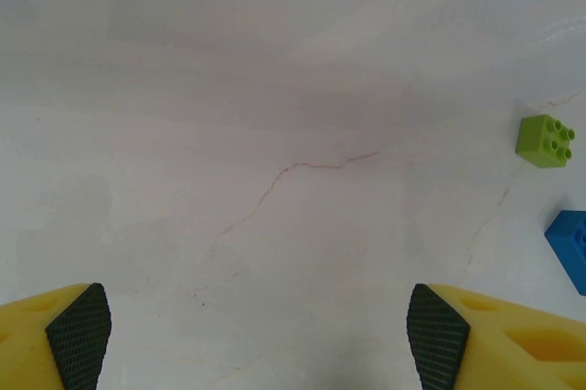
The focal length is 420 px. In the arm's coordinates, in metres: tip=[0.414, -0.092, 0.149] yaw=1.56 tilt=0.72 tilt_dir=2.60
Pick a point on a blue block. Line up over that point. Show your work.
Blue block: pixel (568, 234)
Going straight down, the gripper lands at: (154, 255)
Offset right in the image: about 0.307 m
Offset up in the image: about 0.001 m
Image right, in the arm's axes = (cos(yaw), sin(yaw)) = (cos(1.56), sin(1.56)) = (0.011, 1.000)
Image up, in the arm's axes = (-sin(yaw), cos(yaw)) = (-1.000, 0.011)
Move = offset right * image right + offset up * image up = 0.307 * (0.011, 1.000) + 0.001 * (-1.000, 0.011) = (0.002, 0.307) m
Target = tip + move = (0.414, -0.092) + (0.002, 0.307) = (0.416, 0.215) m
Length of the move = sqrt(0.002^2 + 0.307^2) = 0.307 m
Lined up before moving (within 0.02 m)? 0.307 >= 0.02, so no
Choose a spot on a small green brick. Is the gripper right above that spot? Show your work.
Small green brick: pixel (545, 139)
Going straight down, the gripper lands at: (154, 255)
Offset right in the image: about 0.285 m
Offset up in the image: about 0.073 m
Image right, in the arm's axes = (cos(yaw), sin(yaw)) = (cos(1.56), sin(1.56)) = (0.011, 1.000)
Image up, in the arm's axes = (-sin(yaw), cos(yaw)) = (-1.000, 0.011)
Move = offset right * image right + offset up * image up = 0.285 * (0.011, 1.000) + 0.073 * (-1.000, 0.011) = (-0.070, 0.286) m
Target = tip + move = (0.414, -0.092) + (-0.070, 0.286) = (0.344, 0.194) m
Length of the move = sqrt((-0.070)^2 + 0.286^2) = 0.294 m
Lined up (within 0.02 m)? 0.294 >= 0.02, so no
